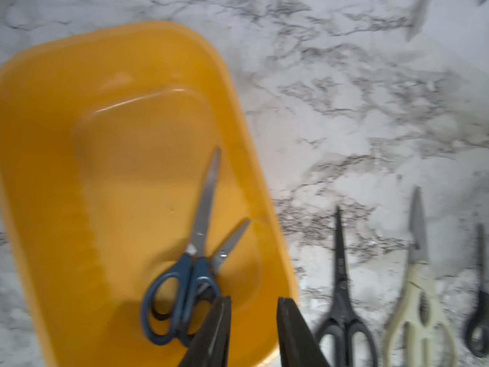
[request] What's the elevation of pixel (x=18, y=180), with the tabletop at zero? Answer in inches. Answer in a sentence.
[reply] Pixel (x=18, y=180) is 1.8 in above the tabletop.
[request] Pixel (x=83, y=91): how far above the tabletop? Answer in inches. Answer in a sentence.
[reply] Pixel (x=83, y=91) is 0.6 in above the tabletop.
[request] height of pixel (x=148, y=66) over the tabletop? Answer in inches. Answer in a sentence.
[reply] Measured up from the tabletop, pixel (x=148, y=66) is at 0.9 in.
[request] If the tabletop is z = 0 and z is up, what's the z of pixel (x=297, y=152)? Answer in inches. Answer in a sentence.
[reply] Measured up from the tabletop, pixel (x=297, y=152) is at 0.0 in.
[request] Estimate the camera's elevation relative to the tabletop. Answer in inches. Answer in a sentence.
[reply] The camera is 8.4 in above the tabletop.
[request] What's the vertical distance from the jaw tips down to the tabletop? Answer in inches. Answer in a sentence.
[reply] To bring its tips level with the tabletop, the hand must descend 4.6 in.
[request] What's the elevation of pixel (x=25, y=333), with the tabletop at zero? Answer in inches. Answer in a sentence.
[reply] Pixel (x=25, y=333) is 0.0 in above the tabletop.
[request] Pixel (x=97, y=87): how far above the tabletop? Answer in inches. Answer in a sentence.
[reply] Relative to the tabletop, the height of pixel (x=97, y=87) is 0.6 in.
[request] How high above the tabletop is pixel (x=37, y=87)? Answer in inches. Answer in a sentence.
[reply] Pixel (x=37, y=87) is 1.6 in above the tabletop.
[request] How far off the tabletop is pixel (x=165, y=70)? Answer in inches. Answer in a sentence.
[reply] Relative to the tabletop, the height of pixel (x=165, y=70) is 0.6 in.
